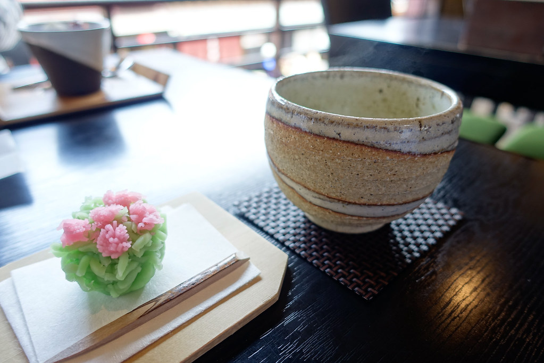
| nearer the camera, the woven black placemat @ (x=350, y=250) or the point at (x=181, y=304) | the point at (x=181, y=304) |
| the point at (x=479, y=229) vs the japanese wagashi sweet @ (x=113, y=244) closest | the japanese wagashi sweet @ (x=113, y=244) |
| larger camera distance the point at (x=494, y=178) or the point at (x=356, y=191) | the point at (x=494, y=178) |
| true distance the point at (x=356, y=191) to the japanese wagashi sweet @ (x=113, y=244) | 4.5 in |
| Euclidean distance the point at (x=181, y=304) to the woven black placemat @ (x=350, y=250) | 3.9 in |
